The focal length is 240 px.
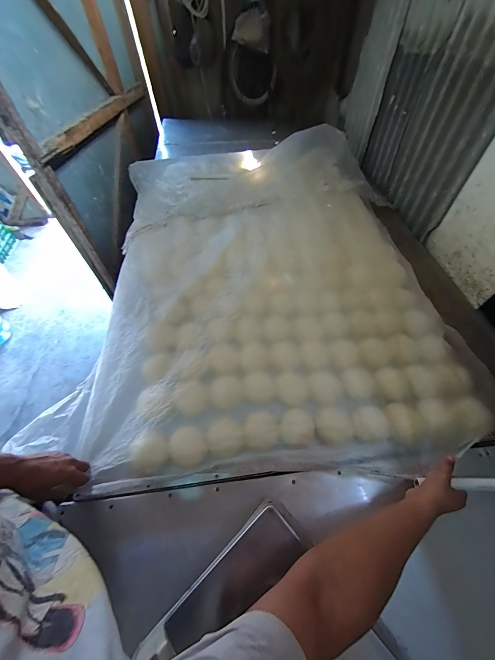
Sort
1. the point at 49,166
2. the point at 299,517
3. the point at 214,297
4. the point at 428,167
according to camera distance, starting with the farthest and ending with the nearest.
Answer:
the point at 49,166 → the point at 428,167 → the point at 214,297 → the point at 299,517

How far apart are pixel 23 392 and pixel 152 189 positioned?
155.6 cm

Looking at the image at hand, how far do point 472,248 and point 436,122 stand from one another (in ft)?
1.92

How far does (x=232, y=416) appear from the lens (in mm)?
574

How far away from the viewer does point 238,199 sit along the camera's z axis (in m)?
1.10

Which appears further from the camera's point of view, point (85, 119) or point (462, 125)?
point (85, 119)

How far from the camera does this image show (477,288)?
2.732 feet

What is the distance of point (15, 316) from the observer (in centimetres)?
214.5

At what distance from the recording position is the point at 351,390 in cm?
59.5

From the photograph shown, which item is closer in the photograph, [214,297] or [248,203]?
[214,297]

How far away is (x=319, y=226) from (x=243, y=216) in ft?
1.07

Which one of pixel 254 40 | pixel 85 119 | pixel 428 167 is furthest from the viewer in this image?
pixel 254 40

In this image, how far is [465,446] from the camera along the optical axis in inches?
19.47

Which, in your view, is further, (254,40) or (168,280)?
(254,40)

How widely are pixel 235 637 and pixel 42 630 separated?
0.18 metres

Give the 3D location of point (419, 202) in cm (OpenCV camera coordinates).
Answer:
(79.7, -57.7, 111.3)

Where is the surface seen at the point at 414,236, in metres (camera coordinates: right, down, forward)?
(0.776, -0.424, 1.110)

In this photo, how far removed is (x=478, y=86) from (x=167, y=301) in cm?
124.3

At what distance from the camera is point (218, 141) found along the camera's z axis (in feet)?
5.75

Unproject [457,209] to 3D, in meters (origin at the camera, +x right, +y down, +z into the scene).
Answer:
(0.810, -0.456, 0.918)

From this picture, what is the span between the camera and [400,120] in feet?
4.07

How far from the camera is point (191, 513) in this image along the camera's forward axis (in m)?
0.50

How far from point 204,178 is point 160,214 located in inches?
14.03
